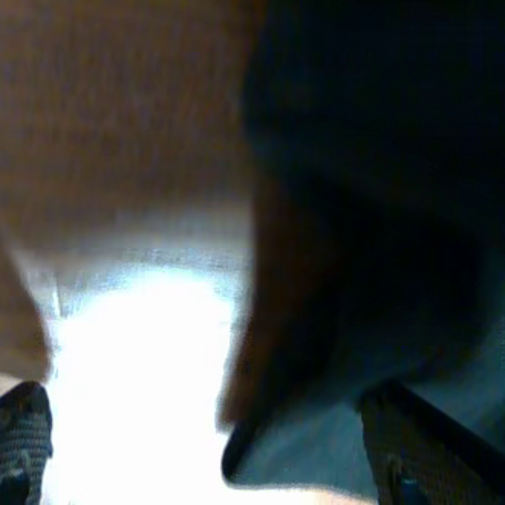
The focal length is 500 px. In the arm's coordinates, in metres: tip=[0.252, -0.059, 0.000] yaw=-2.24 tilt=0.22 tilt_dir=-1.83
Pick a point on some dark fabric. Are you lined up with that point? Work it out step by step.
Dark fabric: pixel (472, 81)
Spot straight below the gripper: (191, 360)
Gap right in the picture ≈ 0.049 m
Gap up in the picture ≈ 0.059 m
Picture right, in the arm's axes = (cos(yaw), sin(yaw)) = (cos(-2.24), sin(-2.24)) = (-0.620, -0.784)
Picture up, in the arm's axes = (-sin(yaw), cos(yaw)) = (0.784, -0.620)
Move = gap right × picture right + gap up × picture up = 0.049 × (-0.620, -0.784) + 0.059 × (0.784, -0.620) = (0.016, -0.075) m
Goal = tip + move = (0.252, -0.059) + (0.016, -0.075) = (0.268, -0.134) m
Distance to move = √(0.016² + (-0.075)²) = 0.077 m
Lined up (within 0.02 m)? 0.077 ≥ 0.02, so no
